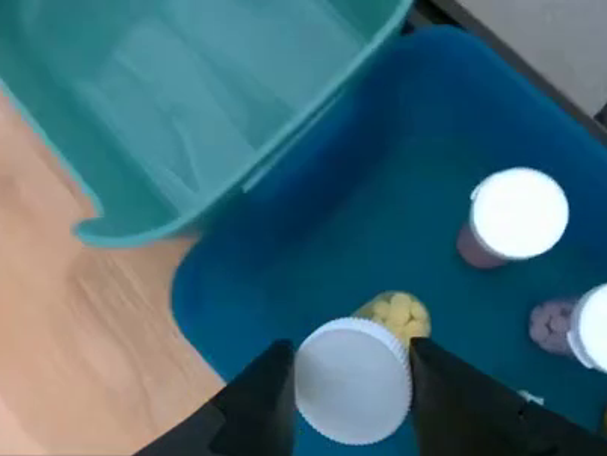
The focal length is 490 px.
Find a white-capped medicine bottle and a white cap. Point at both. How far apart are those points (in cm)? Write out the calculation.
White-capped medicine bottle: at (348, 376), depth ≈ 10.0 cm
White cap: at (343, 408), depth ≈ 10.2 cm
Gap across the image ≈ 0.7 cm
Depth gap = 10.2 - 10.0 = 0.2 cm
Distance = √(gap across the image² + depth gap²) = √(0.7² + 0.2²) = 0.7 cm
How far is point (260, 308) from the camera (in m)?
0.206
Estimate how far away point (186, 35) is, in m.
0.232
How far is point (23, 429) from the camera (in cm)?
23.6
